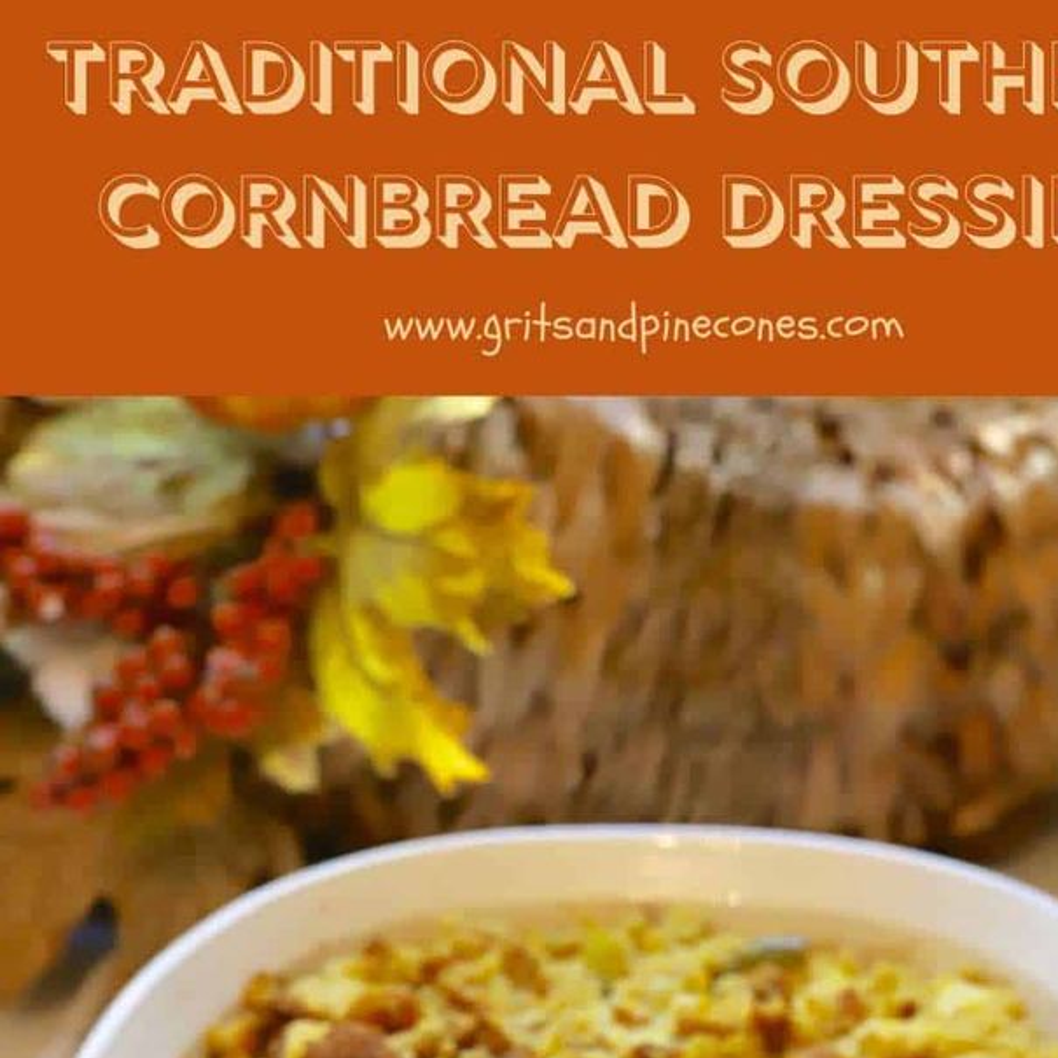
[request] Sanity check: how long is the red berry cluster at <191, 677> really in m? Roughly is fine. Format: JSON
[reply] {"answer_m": 0.09}
